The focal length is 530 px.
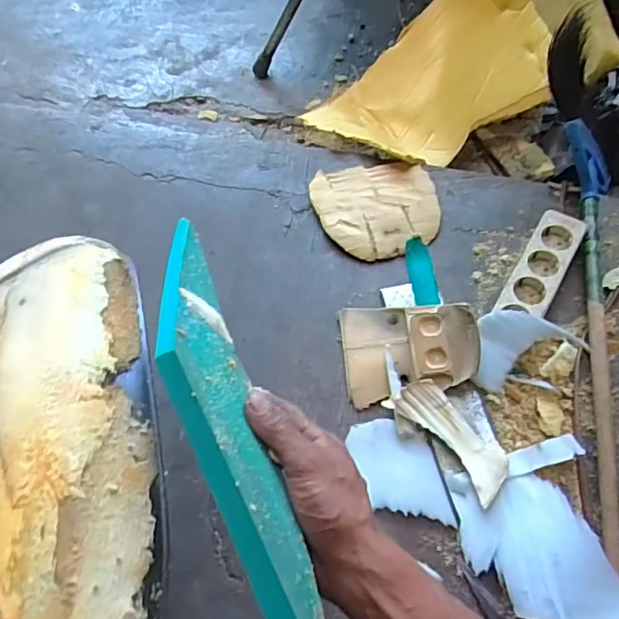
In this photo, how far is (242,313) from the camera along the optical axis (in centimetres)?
70.0

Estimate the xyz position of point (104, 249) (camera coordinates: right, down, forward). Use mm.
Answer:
(-188, -55, 487)

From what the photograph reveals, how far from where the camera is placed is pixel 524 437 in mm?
588

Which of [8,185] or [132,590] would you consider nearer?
[132,590]

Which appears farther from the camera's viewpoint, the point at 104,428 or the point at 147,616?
the point at 104,428

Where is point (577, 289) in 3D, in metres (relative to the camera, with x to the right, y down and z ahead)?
(0.342, -0.025, 0.676)

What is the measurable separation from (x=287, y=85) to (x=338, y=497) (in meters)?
0.92

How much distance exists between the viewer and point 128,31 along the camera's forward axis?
118.6 cm

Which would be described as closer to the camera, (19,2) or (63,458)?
(63,458)

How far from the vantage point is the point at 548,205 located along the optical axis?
2.409ft

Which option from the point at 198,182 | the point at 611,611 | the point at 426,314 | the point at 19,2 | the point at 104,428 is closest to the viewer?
the point at 104,428

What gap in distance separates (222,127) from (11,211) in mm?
422

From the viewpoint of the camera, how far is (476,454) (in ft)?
1.87

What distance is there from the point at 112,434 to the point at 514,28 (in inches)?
34.29

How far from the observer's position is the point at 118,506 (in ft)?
1.20

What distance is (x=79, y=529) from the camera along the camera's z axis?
0.35 m

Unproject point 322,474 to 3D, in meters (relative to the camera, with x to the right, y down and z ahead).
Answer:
(0.008, 0.107, 0.344)

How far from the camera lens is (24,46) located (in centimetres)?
118.3

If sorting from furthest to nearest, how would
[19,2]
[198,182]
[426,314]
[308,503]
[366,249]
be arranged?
[19,2], [198,182], [366,249], [426,314], [308,503]

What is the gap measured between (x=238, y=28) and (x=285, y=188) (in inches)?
21.55

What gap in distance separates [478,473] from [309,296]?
0.30 meters

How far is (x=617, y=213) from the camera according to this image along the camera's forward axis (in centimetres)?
71.8

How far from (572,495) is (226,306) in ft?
1.52
